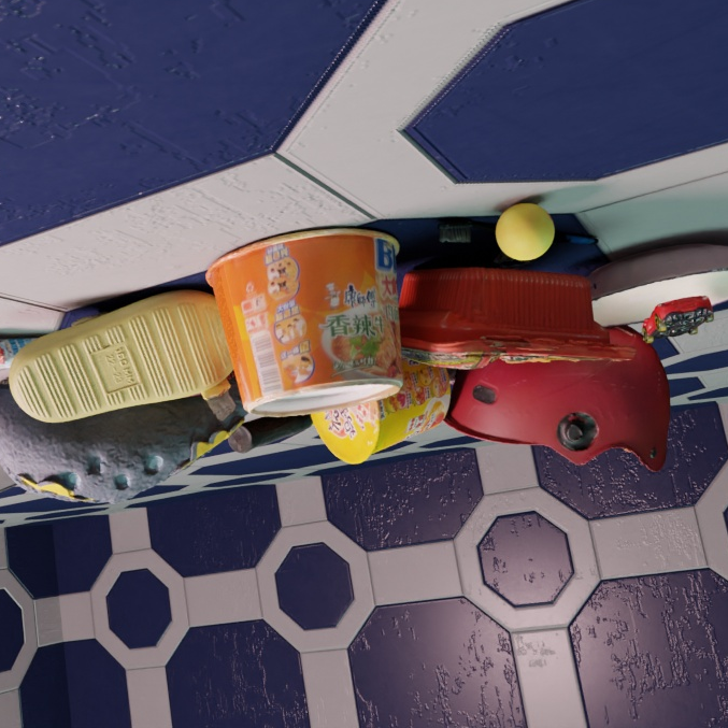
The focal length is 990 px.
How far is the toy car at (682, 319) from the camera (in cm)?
92.1
